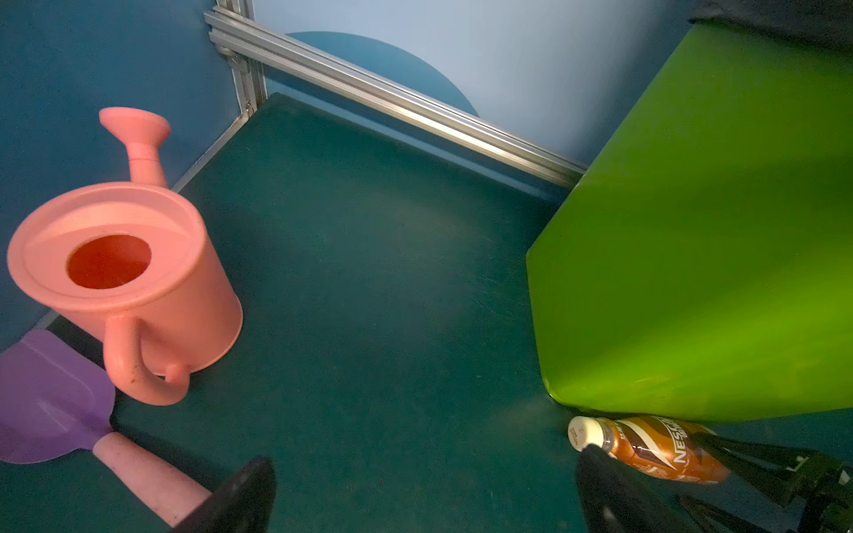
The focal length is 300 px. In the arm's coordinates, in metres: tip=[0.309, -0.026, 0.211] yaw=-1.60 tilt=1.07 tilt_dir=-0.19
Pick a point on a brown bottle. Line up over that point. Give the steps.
Brown bottle: pixel (650, 443)
Where the gripper would land: (352, 492)
Error right in the picture ≈ 0.286 m
Error up in the picture ≈ 0.038 m
Picture right, in the arm's axes = (cos(yaw), sin(yaw)) = (cos(-1.60), sin(-1.60)) = (-0.029, -1.000)
Picture up, in the arm's axes = (-sin(yaw), cos(yaw)) = (1.000, -0.029)
Move = error right · picture right + error up · picture up = 0.286 · (-0.029, -1.000) + 0.038 · (1.000, -0.029) = (0.030, -0.287) m
Goal = tip + move = (0.309, -0.026) + (0.030, -0.287) = (0.339, -0.313) m
Length of the move = √(0.030² + (-0.287)²) = 0.289 m
Lined up already (within 0.02 m)? 0.289 ≥ 0.02, so no
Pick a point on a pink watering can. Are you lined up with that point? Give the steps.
Pink watering can: pixel (113, 258)
Where the gripper would land: (352, 492)
Error right in the picture ≈ -0.183 m
Error up in the picture ≈ 0.122 m
Picture right, in the arm's axes = (cos(yaw), sin(yaw)) = (cos(-1.60), sin(-1.60)) = (-0.029, -1.000)
Picture up, in the arm's axes = (-sin(yaw), cos(yaw)) = (1.000, -0.029)
Move = error right · picture right + error up · picture up = -0.183 · (-0.029, -1.000) + 0.122 · (1.000, -0.029) = (0.127, 0.179) m
Goal = tip + move = (0.309, -0.026) + (0.127, 0.179) = (0.436, 0.153) m
Length of the move = √(0.127² + 0.179²) = 0.219 m
Lined up (within 0.02 m)? 0.219 ≥ 0.02, so no
